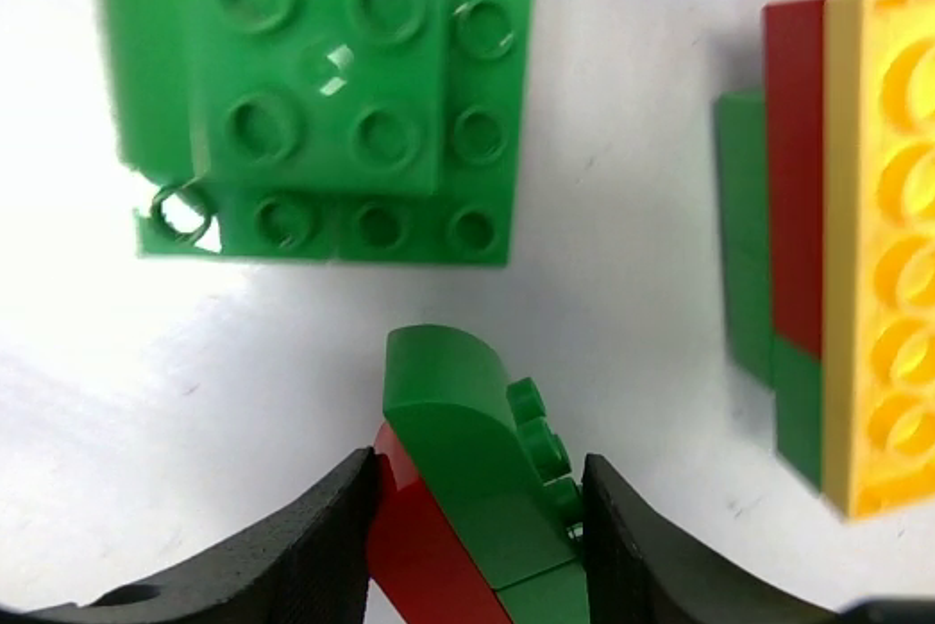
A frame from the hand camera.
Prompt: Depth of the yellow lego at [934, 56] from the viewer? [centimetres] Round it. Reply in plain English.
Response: The camera is separated from the yellow lego at [934, 56] by 11 centimetres.

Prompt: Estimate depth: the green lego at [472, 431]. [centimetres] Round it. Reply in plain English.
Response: The distance from the camera to the green lego at [472, 431] is 12 centimetres.

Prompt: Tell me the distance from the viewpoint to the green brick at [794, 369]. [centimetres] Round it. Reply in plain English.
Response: From the viewpoint of this photo, the green brick at [794, 369] is 14 centimetres away.

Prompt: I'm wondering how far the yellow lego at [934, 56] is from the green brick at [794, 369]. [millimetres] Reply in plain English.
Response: Taking depth into account, the green brick at [794, 369] and the yellow lego at [934, 56] are 61 millimetres apart.

